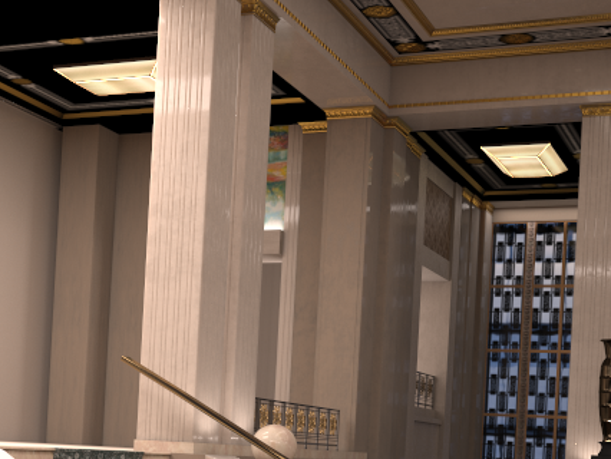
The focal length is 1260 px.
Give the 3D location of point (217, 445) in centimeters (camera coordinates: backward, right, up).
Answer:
(-1423, -99, -244)

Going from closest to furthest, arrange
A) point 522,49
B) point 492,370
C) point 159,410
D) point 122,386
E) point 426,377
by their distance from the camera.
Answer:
point 159,410, point 522,49, point 122,386, point 426,377, point 492,370

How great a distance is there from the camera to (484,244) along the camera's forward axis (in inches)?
1043

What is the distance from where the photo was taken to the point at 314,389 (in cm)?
1936

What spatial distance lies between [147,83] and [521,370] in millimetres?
11257

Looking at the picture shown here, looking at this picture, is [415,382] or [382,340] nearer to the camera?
[382,340]

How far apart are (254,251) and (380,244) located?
5.06 meters

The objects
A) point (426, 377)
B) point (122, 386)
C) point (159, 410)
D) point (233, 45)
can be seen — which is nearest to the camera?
point (159, 410)

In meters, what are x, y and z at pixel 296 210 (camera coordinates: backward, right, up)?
(-20.83, -0.16, 0.30)

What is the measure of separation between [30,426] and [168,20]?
8.81m

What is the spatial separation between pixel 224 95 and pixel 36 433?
874cm

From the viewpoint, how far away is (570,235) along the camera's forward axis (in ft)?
87.3

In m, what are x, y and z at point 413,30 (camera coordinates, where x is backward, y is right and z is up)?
(-19.19, 1.54, 2.82)

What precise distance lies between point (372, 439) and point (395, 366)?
167cm

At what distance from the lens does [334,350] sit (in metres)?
19.4

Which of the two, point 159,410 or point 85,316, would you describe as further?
point 85,316

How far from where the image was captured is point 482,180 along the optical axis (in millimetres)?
25349

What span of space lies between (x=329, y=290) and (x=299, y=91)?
300 cm

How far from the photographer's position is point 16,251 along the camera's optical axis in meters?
20.6

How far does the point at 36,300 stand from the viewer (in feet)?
69.3

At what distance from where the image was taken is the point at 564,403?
1023 inches

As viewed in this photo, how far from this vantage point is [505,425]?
2631cm

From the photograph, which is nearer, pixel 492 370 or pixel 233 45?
pixel 233 45
